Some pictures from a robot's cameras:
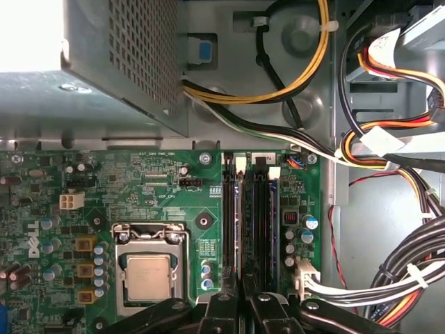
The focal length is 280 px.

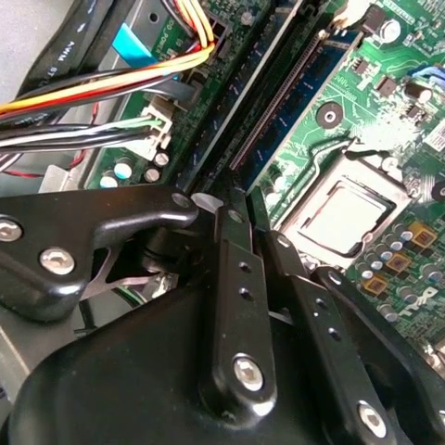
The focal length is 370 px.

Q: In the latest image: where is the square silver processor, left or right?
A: right
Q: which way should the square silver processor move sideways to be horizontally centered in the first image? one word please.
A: right
